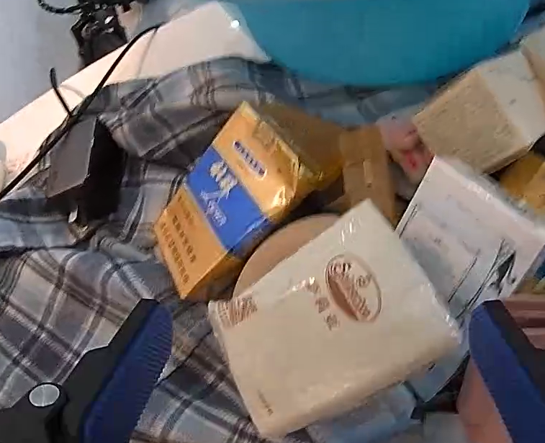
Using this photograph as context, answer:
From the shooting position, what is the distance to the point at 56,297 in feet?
0.80

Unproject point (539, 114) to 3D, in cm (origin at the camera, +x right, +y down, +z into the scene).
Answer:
(12.0, -4.7, 17.0)

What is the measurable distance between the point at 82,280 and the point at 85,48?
3.651 feet

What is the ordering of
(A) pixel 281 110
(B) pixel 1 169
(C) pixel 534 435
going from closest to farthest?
(C) pixel 534 435 < (A) pixel 281 110 < (B) pixel 1 169

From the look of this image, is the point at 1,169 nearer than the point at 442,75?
No

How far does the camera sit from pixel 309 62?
0.822 ft

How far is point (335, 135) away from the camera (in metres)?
0.23

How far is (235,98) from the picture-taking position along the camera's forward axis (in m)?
0.26

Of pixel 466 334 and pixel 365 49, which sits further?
pixel 365 49

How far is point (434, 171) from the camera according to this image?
15.6 cm

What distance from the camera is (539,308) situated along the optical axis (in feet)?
0.42

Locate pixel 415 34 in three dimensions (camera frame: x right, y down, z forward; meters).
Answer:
(0.072, -0.094, 0.202)

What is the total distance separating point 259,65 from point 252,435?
0.24m

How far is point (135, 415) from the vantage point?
0.09m

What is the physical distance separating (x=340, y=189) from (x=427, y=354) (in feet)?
0.31

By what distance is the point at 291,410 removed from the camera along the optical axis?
137mm

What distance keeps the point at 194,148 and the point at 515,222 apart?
205 millimetres

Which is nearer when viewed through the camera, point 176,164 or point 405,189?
point 405,189

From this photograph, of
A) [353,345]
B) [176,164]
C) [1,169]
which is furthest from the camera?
[1,169]

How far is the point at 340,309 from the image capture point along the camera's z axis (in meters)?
0.14

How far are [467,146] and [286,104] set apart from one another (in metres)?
0.12

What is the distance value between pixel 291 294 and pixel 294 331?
0.48 inches

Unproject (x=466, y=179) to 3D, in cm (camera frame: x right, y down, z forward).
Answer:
(6.9, -1.4, 14.7)
